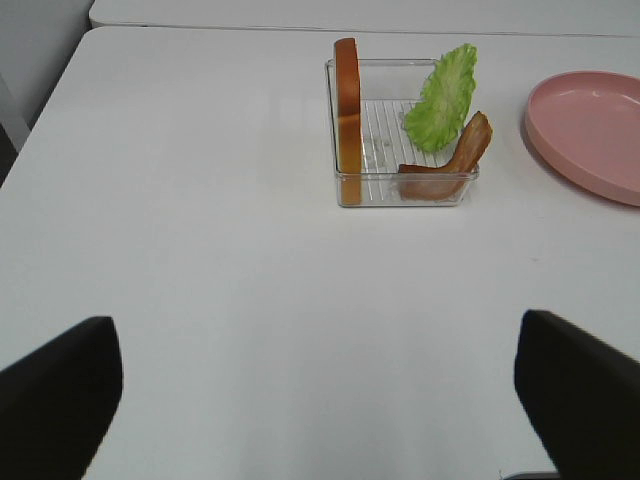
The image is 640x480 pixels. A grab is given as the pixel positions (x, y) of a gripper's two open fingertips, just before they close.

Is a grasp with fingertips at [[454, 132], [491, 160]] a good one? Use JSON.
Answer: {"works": false, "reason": "off_balance"}

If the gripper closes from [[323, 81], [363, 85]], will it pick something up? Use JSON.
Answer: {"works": true}

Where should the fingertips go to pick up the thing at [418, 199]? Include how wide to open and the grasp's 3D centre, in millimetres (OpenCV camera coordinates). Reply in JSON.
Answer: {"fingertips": [[331, 117], [367, 105]], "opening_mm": 36, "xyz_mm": [27, -90, 417]}

